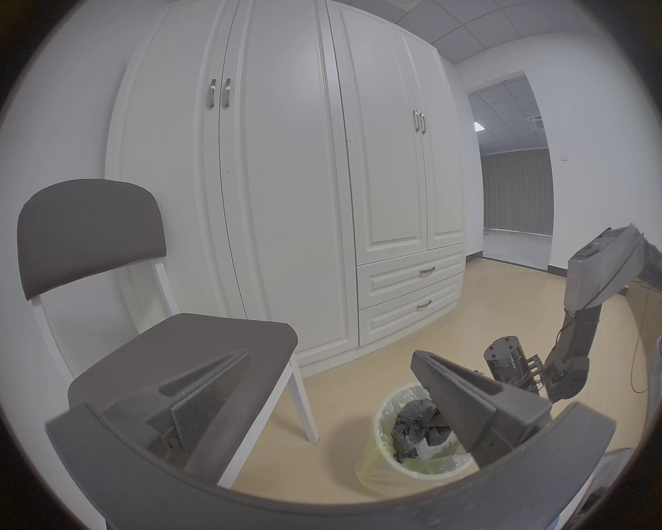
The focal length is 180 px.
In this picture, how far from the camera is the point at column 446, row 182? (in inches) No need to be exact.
30

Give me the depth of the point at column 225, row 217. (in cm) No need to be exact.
45

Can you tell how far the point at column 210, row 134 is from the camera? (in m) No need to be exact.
0.37

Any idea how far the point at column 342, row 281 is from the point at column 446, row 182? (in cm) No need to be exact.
74

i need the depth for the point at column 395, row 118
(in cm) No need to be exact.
58

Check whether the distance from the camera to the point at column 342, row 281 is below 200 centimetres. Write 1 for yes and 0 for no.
1

